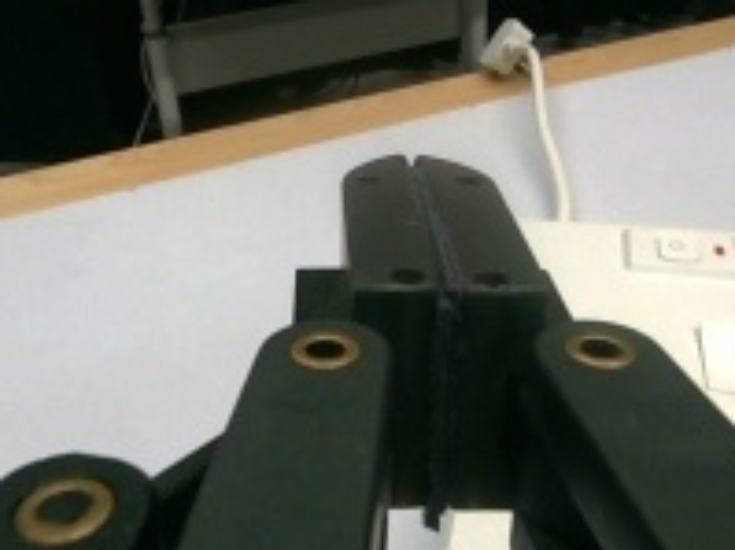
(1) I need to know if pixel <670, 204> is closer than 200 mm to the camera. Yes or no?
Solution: no
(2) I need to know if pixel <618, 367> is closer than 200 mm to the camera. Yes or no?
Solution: yes
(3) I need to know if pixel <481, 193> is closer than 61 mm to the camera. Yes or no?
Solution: no
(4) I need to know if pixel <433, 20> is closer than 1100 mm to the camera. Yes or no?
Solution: no
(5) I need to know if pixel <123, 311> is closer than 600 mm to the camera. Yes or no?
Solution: yes
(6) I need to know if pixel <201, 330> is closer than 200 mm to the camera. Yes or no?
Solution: no
